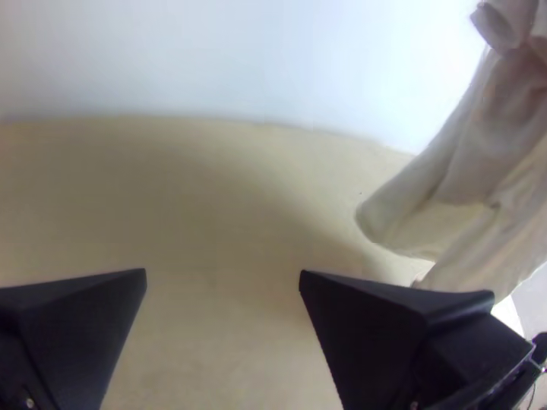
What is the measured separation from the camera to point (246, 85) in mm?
546

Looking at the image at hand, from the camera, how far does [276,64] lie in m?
0.531

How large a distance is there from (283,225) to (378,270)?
0.157m

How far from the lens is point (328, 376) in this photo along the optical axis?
0.226m

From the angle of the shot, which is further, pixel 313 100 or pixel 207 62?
pixel 313 100

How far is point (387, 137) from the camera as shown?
2.767ft

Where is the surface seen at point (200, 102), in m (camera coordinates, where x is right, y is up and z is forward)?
(-0.154, 0.232, 0.538)

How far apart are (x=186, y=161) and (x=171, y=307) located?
223mm

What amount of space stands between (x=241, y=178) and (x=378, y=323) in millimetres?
338

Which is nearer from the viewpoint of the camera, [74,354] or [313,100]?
[74,354]

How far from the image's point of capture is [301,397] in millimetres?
202

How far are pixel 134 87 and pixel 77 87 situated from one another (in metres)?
0.128

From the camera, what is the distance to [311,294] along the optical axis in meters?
0.101

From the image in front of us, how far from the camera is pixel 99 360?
56mm

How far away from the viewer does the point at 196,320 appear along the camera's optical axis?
0.222m

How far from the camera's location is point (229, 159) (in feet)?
1.335

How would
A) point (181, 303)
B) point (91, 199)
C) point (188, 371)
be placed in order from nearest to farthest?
1. point (188, 371)
2. point (181, 303)
3. point (91, 199)

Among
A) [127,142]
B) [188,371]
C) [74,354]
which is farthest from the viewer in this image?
[127,142]

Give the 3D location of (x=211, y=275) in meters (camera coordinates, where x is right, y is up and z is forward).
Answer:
(-0.063, -0.074, 0.261)

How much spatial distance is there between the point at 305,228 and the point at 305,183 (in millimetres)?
97

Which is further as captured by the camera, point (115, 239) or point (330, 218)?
point (330, 218)

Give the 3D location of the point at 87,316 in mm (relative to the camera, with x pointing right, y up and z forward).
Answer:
(-50, -32, 54)

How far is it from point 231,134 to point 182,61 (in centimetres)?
19.0
